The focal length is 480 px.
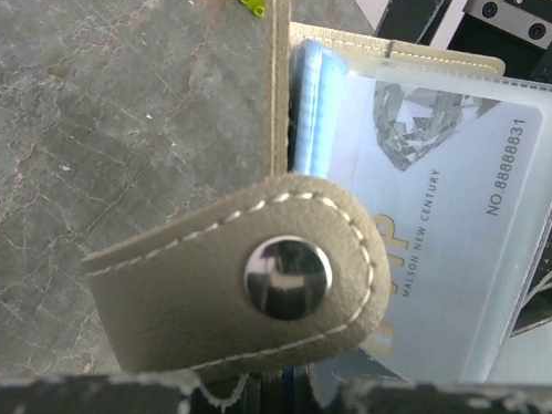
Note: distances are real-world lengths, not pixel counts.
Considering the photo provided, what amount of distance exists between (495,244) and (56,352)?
0.688 ft

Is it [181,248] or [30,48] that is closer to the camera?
[181,248]

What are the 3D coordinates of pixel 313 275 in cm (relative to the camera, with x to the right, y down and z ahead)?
(0.5, 1.0, 6.8)

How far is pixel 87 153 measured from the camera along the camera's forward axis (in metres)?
0.280

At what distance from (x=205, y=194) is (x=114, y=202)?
2.68 inches

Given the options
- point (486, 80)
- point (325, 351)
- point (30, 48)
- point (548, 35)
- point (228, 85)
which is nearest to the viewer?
point (325, 351)

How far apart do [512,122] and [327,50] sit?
46mm

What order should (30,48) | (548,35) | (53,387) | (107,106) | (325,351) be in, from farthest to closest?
(107,106)
(30,48)
(548,35)
(325,351)
(53,387)

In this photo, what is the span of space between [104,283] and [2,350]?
182mm

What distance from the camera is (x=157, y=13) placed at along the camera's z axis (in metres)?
0.355

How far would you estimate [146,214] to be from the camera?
295 millimetres

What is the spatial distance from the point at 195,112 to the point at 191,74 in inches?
1.24

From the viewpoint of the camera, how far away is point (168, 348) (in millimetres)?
73

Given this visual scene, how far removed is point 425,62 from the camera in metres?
0.133

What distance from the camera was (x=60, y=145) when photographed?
0.885 ft

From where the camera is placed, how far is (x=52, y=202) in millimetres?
257

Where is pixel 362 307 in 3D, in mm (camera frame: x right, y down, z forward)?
(12, 14, 68)

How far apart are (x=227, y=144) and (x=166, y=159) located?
59 mm

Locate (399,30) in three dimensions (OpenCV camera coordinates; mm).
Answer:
(47, -67, 183)

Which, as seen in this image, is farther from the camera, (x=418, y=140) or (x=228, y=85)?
(x=228, y=85)

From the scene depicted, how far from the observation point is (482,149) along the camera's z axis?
0.113 meters

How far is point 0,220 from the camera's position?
236 millimetres

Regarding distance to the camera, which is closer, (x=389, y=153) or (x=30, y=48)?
(x=389, y=153)
